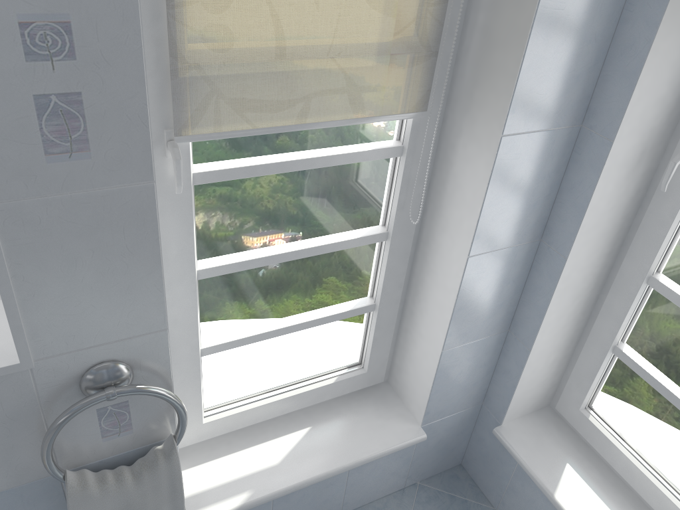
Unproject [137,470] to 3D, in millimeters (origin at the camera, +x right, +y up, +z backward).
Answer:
(-447, -474, -1296)

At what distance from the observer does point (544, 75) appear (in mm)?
1272

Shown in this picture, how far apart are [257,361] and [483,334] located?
669 mm

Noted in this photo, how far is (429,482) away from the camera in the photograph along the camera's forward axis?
210 centimetres

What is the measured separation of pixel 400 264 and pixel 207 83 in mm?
797

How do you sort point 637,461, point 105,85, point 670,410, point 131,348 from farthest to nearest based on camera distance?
point 637,461 → point 670,410 → point 131,348 → point 105,85

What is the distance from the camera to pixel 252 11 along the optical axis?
3.54 feet

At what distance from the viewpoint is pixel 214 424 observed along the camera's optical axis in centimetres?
170

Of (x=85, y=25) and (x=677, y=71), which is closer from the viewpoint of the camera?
(x=85, y=25)

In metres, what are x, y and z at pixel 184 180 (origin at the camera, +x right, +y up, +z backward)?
(-0.32, 0.16, -1.23)

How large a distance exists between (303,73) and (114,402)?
78 cm

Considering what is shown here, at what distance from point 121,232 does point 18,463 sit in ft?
1.86

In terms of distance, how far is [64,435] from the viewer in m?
1.21

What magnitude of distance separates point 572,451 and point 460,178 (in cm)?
100

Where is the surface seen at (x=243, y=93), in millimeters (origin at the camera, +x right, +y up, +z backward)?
(-191, 318, -1161)

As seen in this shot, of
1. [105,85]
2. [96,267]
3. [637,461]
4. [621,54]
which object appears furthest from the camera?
[637,461]

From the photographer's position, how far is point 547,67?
1.26m

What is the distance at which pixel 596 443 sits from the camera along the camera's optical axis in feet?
6.00

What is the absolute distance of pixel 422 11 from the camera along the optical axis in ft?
4.08

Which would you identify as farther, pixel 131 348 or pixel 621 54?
pixel 621 54

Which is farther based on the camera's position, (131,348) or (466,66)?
(466,66)

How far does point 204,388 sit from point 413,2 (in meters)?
1.11

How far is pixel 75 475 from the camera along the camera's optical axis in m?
1.24
